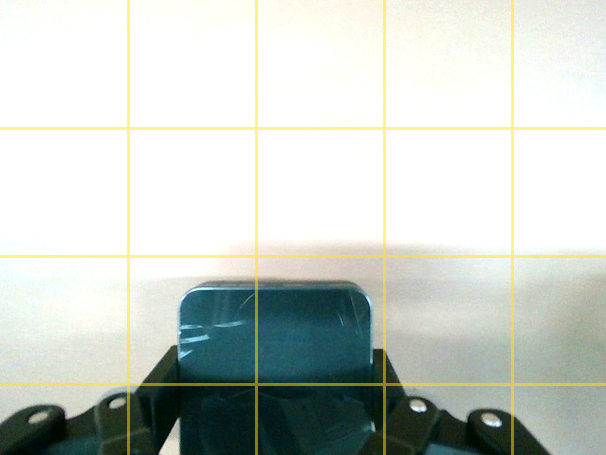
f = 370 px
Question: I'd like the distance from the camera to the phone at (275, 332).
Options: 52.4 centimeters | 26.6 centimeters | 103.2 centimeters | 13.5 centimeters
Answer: 13.5 centimeters

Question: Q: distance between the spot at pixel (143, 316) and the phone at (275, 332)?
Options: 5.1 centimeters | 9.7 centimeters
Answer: 9.7 centimeters

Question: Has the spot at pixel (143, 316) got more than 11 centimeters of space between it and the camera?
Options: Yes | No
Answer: Yes

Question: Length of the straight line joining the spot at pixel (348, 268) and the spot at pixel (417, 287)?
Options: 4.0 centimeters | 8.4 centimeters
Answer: 4.0 centimeters

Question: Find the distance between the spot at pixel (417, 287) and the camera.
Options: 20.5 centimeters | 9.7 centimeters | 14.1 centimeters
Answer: 20.5 centimeters

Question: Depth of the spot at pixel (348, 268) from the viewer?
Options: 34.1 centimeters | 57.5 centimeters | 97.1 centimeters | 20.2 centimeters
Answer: 20.2 centimeters

